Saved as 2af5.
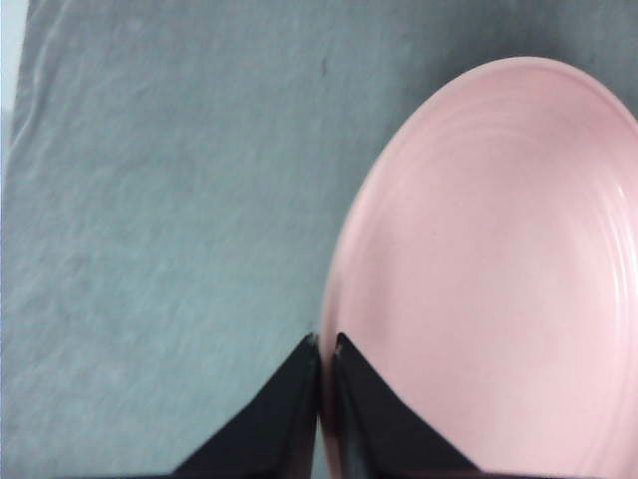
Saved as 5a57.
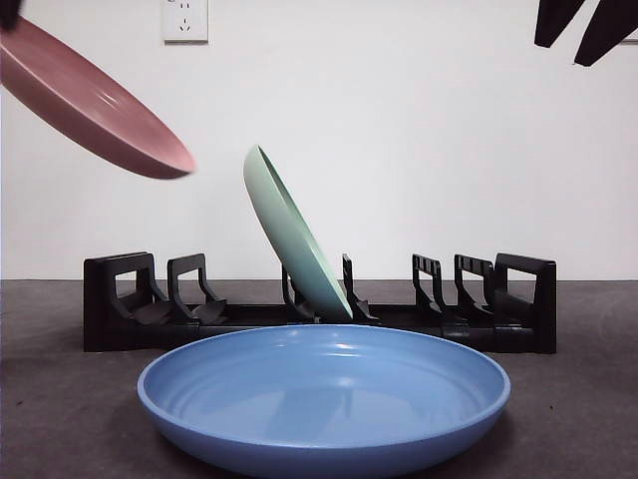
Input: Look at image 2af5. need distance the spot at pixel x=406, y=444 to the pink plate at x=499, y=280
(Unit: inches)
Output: 3.7
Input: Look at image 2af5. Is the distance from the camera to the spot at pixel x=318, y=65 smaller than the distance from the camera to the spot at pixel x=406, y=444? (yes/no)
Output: no
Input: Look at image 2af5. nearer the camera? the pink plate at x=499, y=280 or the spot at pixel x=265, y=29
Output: pink plate at x=499, y=280
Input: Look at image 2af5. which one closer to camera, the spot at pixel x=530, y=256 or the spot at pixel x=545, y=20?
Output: spot at pixel x=530, y=256
